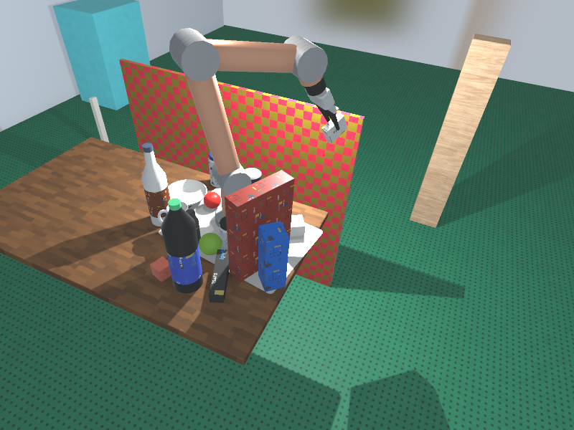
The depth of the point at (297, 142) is 1.66 metres.
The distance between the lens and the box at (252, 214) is 1.05 metres.
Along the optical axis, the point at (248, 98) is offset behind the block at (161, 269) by 0.49 metres.
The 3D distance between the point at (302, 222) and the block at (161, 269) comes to 0.48 metres.
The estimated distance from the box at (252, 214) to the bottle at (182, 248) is 0.20 metres.
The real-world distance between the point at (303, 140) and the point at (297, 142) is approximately 0.03 metres.
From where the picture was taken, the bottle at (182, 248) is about 1.02 metres away.
